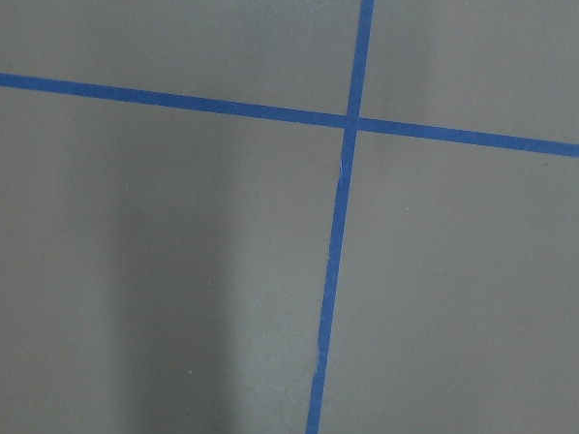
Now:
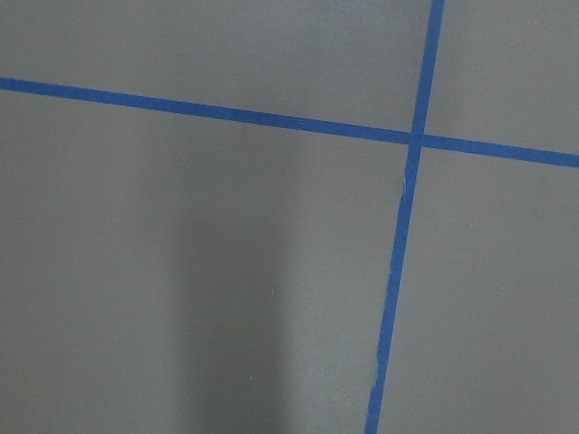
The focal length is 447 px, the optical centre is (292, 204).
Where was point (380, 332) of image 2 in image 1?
[321, 318]
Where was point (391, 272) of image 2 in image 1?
[330, 258]
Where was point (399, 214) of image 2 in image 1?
[336, 199]
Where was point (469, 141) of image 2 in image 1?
[403, 124]
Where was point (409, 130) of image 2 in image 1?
[344, 113]
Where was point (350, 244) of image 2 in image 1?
[288, 231]
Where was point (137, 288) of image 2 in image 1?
[65, 284]
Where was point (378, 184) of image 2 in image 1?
[314, 169]
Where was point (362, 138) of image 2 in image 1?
[297, 122]
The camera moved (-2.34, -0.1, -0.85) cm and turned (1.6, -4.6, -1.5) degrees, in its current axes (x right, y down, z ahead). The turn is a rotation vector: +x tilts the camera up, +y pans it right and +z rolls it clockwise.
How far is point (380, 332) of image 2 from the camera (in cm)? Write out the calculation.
In image 1: (321, 318)
Lens distortion: small
Corrected for the turn = (321, 318) rotated by (-1.6, 4.6, 1.5) degrees = (354, 334)
Shift in x = 354 - 380 = -26 px
Pixels from centre = 354 - 292 = 62 px
Depth = (focal length * move right - pixels from centre * move ahead) / shift = (447 * (-2.34) - 62 * (-0.85)) / (-26) = (-1045.98 - (-52.7)) / (-26) = -993.28 / (-26) = 38.2 cm
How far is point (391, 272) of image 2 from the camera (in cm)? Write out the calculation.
In image 1: (330, 258)
Lens distortion: small
Corrected for the turn = (330, 258) rotated by (-1.6, 4.6, 1.5) degrees = (365, 273)
Shift in x = 365 - 391 = -26 px
Pixels from centre = 365 - 292 = 73 px
Depth = (focal length * move right - pixels from centre * move ahead) / shift = (447 * (-2.34) - 73 * (-0.85)) / (-26) = (-1045.98 - (-62.05)) / (-26) = -983.93 / (-26) = 37.8 cm
